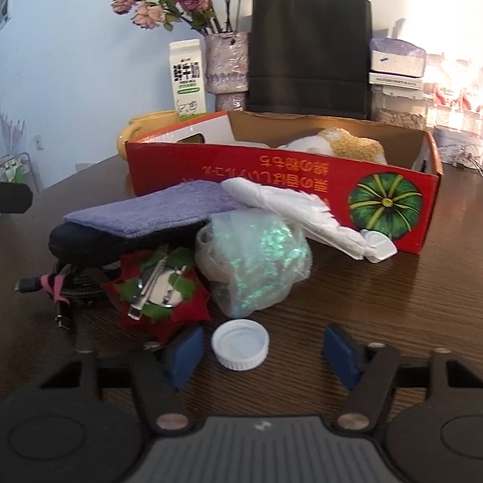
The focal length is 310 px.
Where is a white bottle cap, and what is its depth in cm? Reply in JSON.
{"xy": [239, 344], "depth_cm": 16.0}
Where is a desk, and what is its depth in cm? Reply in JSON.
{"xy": [471, 290], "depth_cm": 20.0}
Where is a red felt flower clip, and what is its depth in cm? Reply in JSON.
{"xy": [163, 290], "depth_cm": 16.2}
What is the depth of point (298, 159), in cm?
23.8
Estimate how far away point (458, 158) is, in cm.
47.1
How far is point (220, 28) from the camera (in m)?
0.55
